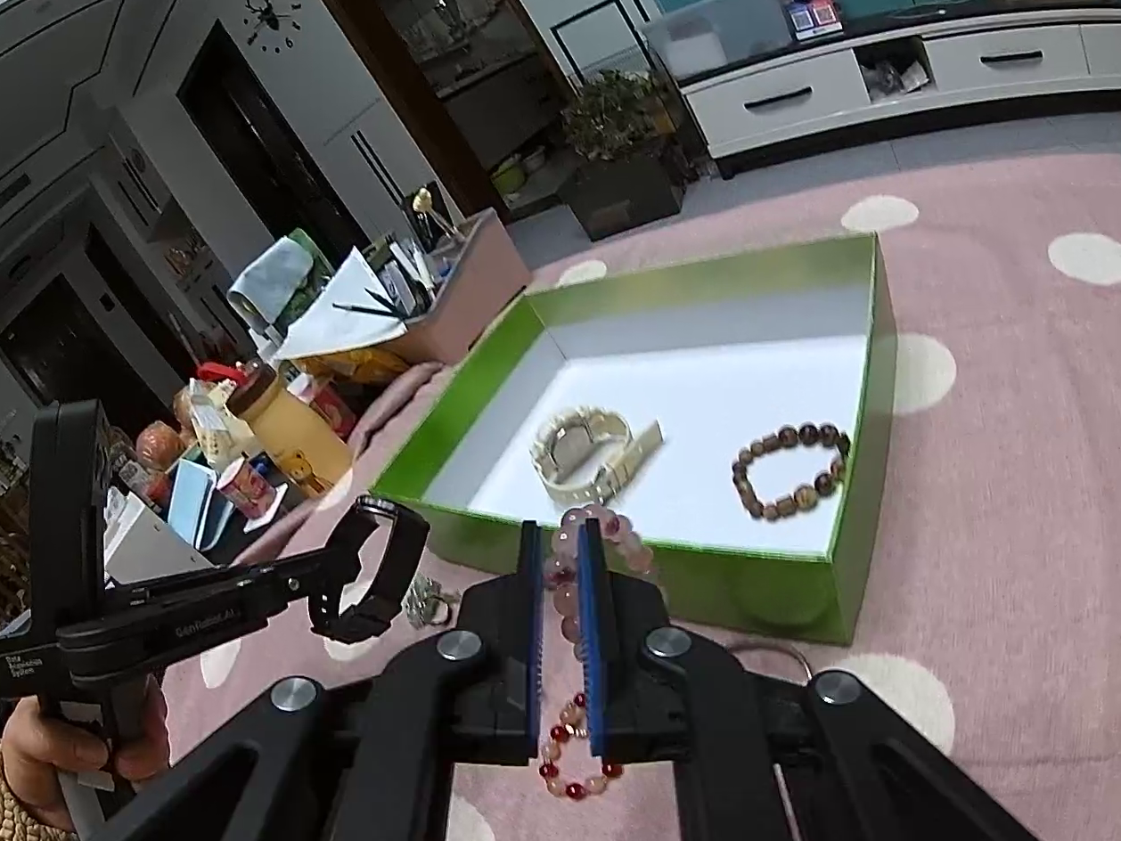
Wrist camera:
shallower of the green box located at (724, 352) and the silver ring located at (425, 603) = silver ring
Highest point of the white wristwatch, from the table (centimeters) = 3.8
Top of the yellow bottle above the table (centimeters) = 13.2
